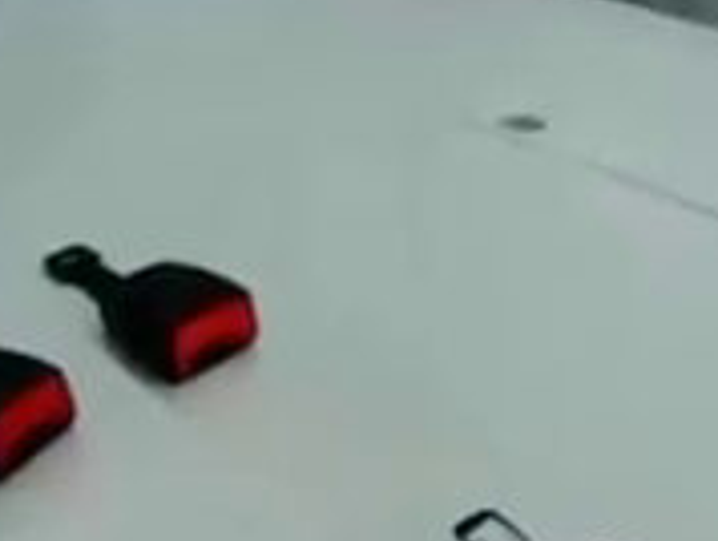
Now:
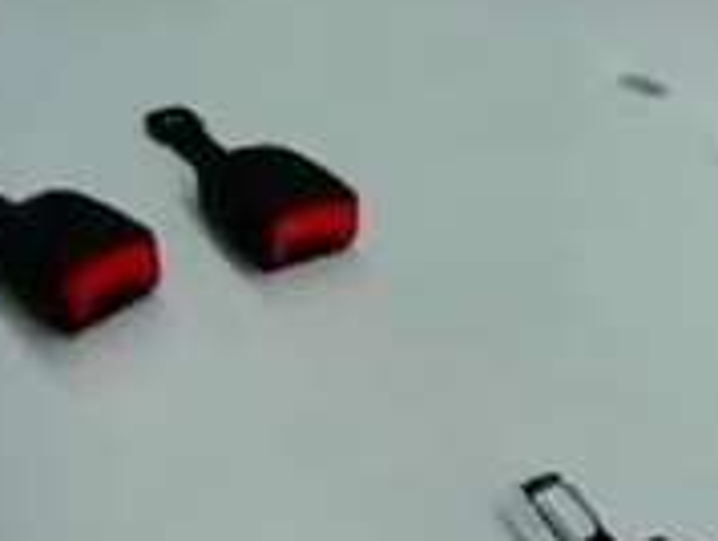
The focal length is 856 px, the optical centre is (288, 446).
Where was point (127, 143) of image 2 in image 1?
[29, 289]
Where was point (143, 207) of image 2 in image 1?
[50, 347]
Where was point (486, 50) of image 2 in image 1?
[362, 127]
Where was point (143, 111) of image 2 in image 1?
[41, 255]
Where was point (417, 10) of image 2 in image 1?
[292, 104]
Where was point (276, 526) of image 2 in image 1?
out of view
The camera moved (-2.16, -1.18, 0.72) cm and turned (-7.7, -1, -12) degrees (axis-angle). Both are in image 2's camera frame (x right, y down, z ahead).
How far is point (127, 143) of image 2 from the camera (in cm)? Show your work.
Same point in image 1: (29, 289)
Lens distortion: too large to triangulate
Depth by eye: about 43.4 cm
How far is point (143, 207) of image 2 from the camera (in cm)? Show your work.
Same point in image 1: (50, 347)
Lens distortion: too large to triangulate
Depth by eye: about 39.3 cm
